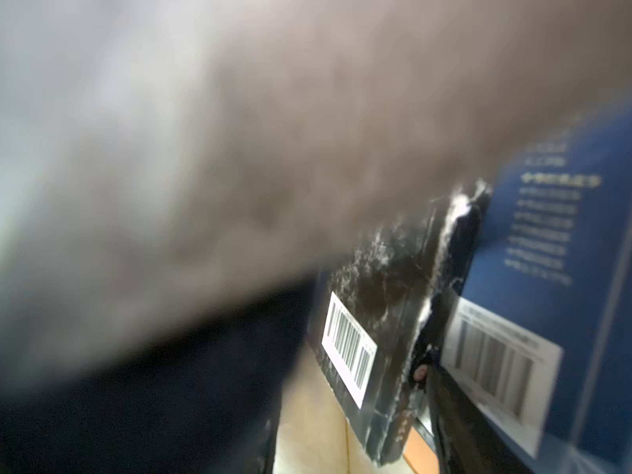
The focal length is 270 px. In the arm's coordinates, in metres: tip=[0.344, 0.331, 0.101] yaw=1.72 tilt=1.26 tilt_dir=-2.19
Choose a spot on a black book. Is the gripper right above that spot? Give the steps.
Black book: pixel (388, 319)
Spot straight below the gripper: (376, 381)
Error right in the image ~ 0.006 m
Error up in the image ~ 0.020 m
Image right, in the arm's axes = (cos(yaw), sin(yaw)) = (cos(1.72), sin(1.72)) = (-0.149, 0.989)
Image up, in the arm's axes = (-sin(yaw), cos(yaw)) = (-0.989, -0.149)
Move = error right * image right + error up * image up = 0.006 * (-0.149, 0.989) + 0.020 * (-0.989, -0.149) = (-0.021, 0.003) m
Target = tip + move = (0.344, 0.331) + (-0.021, 0.003) = (0.323, 0.334) m
Distance to move = sqrt((-0.021)**2 + 0.003**2) = 0.021 m
Lined up (within 0.02 m)? 0.021 >= 0.02, so no
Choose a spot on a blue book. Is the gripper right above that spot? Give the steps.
Blue book: pixel (595, 254)
Spot straight below the gripper: (376, 381)
Error right in the image ~ 0.061 m
Error up in the image ~ 0.036 m
Image right, in the arm's axes = (cos(yaw), sin(yaw)) = (cos(1.72), sin(1.72)) = (-0.149, 0.989)
Image up, in the arm's axes = (-sin(yaw), cos(yaw)) = (-0.989, -0.149)
Move = error right * image right + error up * image up = 0.061 * (-0.149, 0.989) + 0.036 * (-0.989, -0.149) = (-0.045, 0.055) m
Target = tip + move = (0.344, 0.331) + (-0.045, 0.055) = (0.299, 0.386) m
Distance to move = sqrt((-0.045)**2 + 0.055**2) = 0.071 m
Lined up (within 0.02 m)? 0.071 >= 0.02, so no
